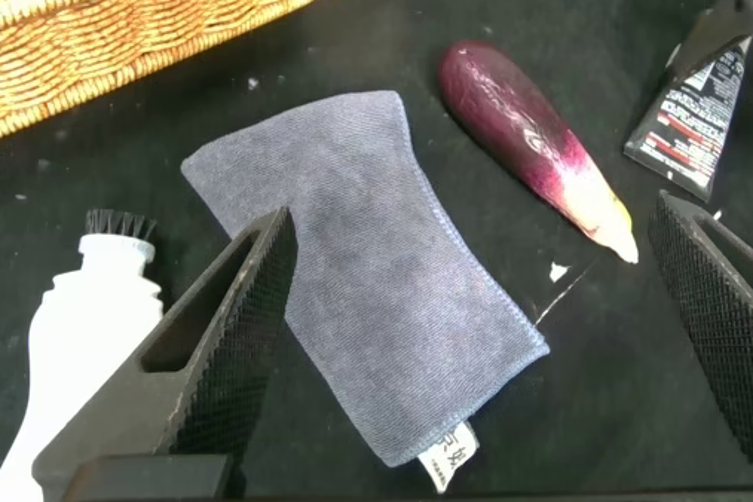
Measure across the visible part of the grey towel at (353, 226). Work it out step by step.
Physical span ≈ 16.7 cm
Opposite edges: (278, 116), (478, 409)
Apparent span = √((478 - 278)² + (409 - 116)²) = 355 px
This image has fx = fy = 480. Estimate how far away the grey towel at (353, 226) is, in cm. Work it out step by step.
Distance = focal length · physical span / apparent span = 480 · 16.7 / 355 = 22.6 cm
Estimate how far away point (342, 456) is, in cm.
22.1
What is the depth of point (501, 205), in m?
0.29
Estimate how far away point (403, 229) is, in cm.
24.5
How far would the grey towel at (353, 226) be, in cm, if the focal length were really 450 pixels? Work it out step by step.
Distance = focal length · physical span / apparent span = 450 · 16.7 / 355 = 21.2 cm
